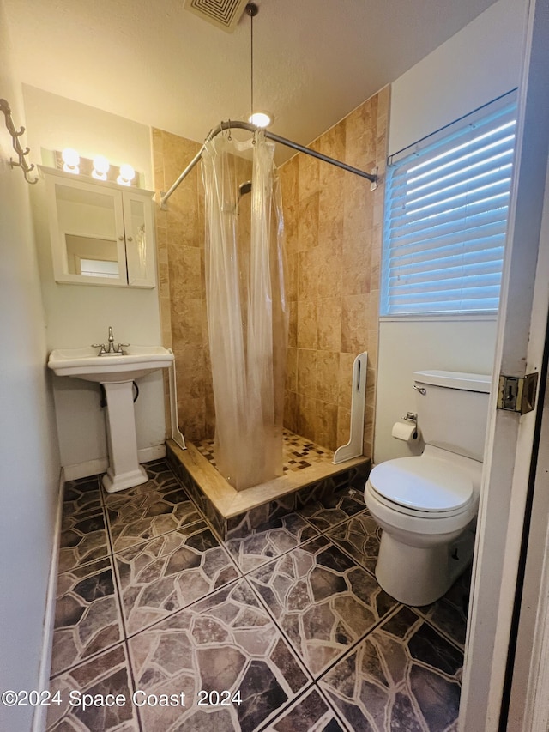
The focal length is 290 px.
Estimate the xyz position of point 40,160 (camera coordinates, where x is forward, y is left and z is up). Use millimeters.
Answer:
(1837, 1480, 1298)

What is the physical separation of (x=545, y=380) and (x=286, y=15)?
6.20ft

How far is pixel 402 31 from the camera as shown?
4.63ft

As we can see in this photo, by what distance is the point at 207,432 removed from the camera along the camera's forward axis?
2.53m

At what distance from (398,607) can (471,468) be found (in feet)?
2.17

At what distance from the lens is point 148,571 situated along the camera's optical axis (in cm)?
133

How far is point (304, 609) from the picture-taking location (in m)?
1.15

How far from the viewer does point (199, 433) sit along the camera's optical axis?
8.21ft

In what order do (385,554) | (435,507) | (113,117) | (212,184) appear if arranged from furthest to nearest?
(113,117)
(212,184)
(385,554)
(435,507)

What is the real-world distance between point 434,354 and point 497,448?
45.4 inches

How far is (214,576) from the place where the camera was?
4.27 feet

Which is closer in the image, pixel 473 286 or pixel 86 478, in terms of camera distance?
pixel 473 286

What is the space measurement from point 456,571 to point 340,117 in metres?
2.73

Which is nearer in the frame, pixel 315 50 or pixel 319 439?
pixel 315 50

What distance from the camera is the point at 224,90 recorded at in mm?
1762

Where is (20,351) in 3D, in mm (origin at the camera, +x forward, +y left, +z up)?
(1021, 895, 51)

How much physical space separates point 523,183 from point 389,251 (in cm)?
141

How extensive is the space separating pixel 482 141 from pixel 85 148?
2372mm

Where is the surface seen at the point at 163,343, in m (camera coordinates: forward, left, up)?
(2.33, 0.89, 0.18)

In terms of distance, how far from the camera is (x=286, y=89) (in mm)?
1762

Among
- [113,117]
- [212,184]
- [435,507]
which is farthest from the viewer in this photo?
[113,117]

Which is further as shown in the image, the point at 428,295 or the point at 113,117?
the point at 113,117

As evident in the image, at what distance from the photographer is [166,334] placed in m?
2.33
